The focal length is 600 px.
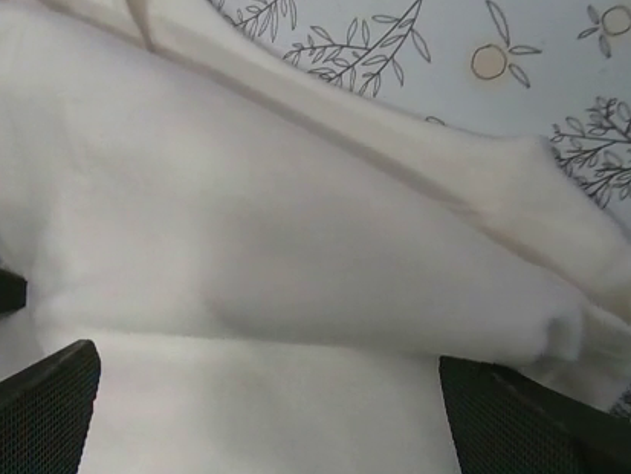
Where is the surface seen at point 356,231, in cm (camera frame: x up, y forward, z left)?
(0.1, 15.4, -1.0)

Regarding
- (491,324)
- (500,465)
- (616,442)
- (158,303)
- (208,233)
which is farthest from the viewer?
(158,303)

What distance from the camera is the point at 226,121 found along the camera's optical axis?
0.592 ft

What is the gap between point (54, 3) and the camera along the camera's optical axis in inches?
9.82

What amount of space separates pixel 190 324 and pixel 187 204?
4.2 centimetres

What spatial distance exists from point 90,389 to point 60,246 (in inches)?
4.98

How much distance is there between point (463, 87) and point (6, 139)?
0.197 m

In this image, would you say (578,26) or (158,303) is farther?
(158,303)

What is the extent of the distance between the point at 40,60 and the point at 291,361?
150mm

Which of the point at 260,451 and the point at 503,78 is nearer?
the point at 503,78

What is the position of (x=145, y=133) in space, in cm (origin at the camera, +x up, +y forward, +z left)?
(3.4, 19.6, 5.6)

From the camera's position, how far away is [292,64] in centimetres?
18.5

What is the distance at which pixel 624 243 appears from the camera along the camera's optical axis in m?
0.133

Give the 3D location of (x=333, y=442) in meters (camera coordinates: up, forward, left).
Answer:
(-0.061, 0.174, -0.005)

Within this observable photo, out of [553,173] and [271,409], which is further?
[271,409]

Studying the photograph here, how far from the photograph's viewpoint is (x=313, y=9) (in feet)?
0.581

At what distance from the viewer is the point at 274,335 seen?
18.3 centimetres

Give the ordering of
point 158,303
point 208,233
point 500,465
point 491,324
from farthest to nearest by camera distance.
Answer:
point 158,303 → point 208,233 → point 491,324 → point 500,465

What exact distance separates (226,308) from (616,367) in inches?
4.26

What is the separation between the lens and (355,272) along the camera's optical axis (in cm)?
15.5

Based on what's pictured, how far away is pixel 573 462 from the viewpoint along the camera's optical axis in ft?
0.272

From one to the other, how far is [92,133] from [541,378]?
0.167 m

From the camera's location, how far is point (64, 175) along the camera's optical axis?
0.233m
